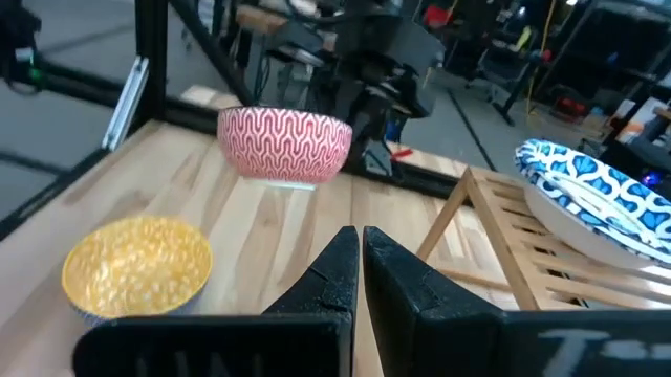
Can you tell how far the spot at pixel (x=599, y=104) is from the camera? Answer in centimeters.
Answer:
393 cm.
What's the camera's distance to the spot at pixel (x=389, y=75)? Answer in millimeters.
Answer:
323 mm.
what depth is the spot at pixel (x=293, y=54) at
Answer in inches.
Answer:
12 in.
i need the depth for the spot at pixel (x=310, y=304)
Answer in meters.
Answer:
0.06 m.
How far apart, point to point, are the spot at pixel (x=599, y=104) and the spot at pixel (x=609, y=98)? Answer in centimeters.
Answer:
10 cm.
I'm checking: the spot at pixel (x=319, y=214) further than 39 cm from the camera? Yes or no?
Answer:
Yes.
